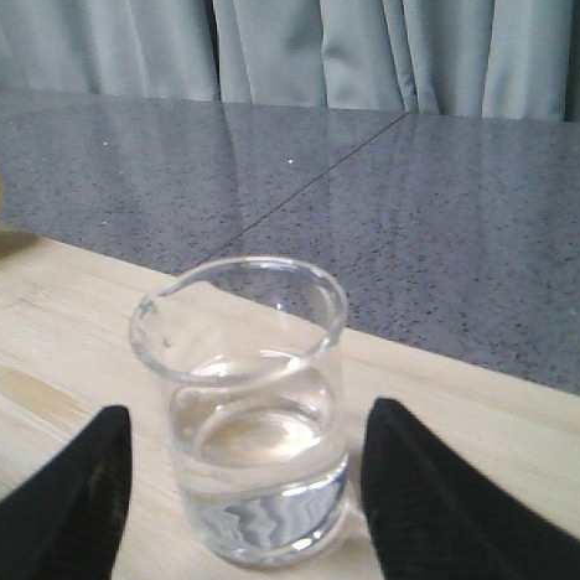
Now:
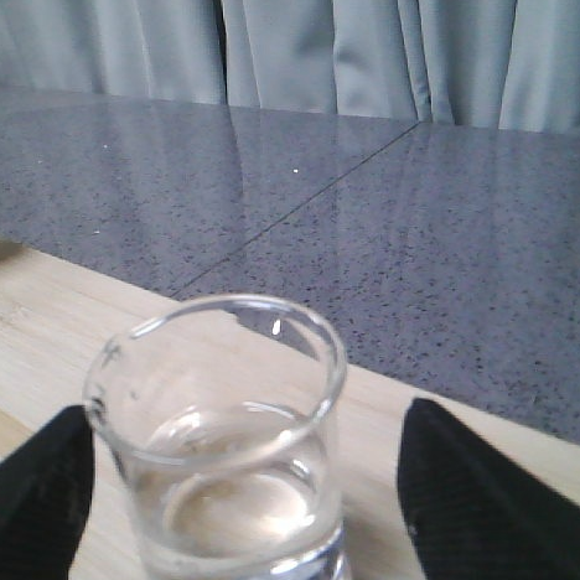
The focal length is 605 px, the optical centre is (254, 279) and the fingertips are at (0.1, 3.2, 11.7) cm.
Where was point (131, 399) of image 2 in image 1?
[165, 345]
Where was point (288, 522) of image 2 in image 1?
[297, 446]
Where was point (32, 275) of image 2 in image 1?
[49, 261]
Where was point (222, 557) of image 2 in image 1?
[246, 469]
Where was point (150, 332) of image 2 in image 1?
[177, 290]
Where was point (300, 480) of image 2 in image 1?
[307, 416]
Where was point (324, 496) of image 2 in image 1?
[329, 426]
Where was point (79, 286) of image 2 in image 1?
[94, 270]
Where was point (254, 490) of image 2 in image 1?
[268, 426]
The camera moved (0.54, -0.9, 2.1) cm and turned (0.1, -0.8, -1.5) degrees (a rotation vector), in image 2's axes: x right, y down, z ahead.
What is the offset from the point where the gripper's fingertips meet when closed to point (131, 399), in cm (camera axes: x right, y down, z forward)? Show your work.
Match in image 1: (165, 345)
Lens distortion: small
Without the rotation = (165, 345) rotated by (-0.1, 0.8, 1.5) degrees = (172, 344)
Parallax in y = 344 - 399 = -55 px
Pixels from centre = 344 - 279 = 65 px
Depth = (focal length × move down - pixels from centre × move ahead) / parallax = (605 × (-0.9) - 65 × 2.1) / (-55) = (-544.5 - 136.5) / (-55) = -681 / (-55) = 12.4 cm
Right of the camera = (x - centre x) × depth / focal length = (131 - 254) × 12.4 / 605 = -2.5 cm
Down from the camera = (y - centre y) × depth / focal length = (399 - 279) × 12.4 / 605 = 2.5 cm
From the fingertips = (right, down, depth) - fingertips = (-2.5, 2.5, 12.4) - (0.1, 3.2, 11.7) = (-2.6, -0.7, 0.7) cm
Is that point where the fingertips would close? maybe
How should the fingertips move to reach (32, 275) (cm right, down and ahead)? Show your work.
Match in image 1: (49, 261)
Lens distortion: small
Without the rotation = (49, 261) rotated by (-0.1, 0.8, 1.5) degrees = (59, 257)
Parallax in x = 59 - 32 = 27 px
Pixels from centre = 59 - 254 = -195 px
Depth = (focal length × move right - pixels from centre × move ahead) / parallax = (605 × 0.54 - (-195) × 2.1) / 27 = (326.7 - (-409.5)) / 27 = 736.2 / 27 = 27.3 cm
Right of the camera = (x - centre x) × depth / focal length = (32 - 254) × 27.3 / 605 = -10.0 cm
Down from the camera = (y - centre y) × depth / focal length = (275 - 279) × 27.3 / 605 = -0.2 cm
From the fingertips = (right, down, depth) - fingertips = (-10.0, -0.2, 27.3) - (0.1, 3.2, 11.7) = (-10.1, -3.4, 15.6) cm
Is that point where the fingertips would close? no
